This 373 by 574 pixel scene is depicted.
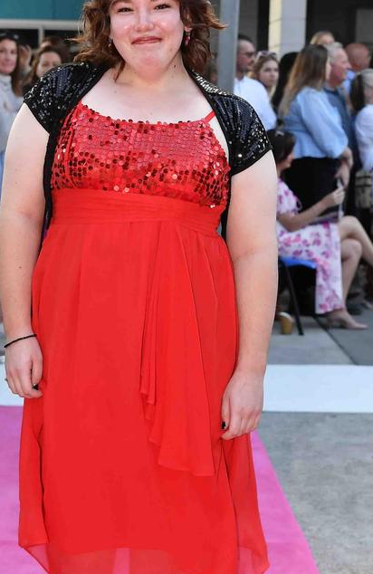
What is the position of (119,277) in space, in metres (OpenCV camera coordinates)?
(-0.13, -0.02, 2.32)

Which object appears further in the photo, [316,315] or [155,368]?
[316,315]

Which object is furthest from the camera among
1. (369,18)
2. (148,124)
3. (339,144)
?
(369,18)

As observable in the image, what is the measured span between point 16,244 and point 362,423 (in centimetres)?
360

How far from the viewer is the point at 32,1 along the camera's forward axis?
2039 centimetres

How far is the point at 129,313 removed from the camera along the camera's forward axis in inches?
91.5

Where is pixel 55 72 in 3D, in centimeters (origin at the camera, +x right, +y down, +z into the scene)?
(-27, -44, 244)

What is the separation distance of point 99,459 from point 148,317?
305mm

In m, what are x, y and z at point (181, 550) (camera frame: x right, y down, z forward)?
(-0.01, 0.54, 2.40)

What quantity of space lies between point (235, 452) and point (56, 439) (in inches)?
15.4

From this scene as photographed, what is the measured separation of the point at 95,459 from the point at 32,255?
44cm

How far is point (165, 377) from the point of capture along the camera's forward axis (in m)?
2.34

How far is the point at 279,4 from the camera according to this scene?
14.8 m

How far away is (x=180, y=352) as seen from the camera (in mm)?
2341

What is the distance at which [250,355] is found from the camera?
246cm

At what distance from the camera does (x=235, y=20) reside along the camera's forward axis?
21.2 feet

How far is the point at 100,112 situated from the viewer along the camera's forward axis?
7.71ft

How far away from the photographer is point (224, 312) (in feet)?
7.97

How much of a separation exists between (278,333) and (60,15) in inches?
532

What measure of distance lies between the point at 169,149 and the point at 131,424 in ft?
1.79

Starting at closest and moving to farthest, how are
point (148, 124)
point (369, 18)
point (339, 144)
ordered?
point (148, 124)
point (339, 144)
point (369, 18)

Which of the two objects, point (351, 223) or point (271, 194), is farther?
point (351, 223)

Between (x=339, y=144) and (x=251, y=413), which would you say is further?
(x=339, y=144)
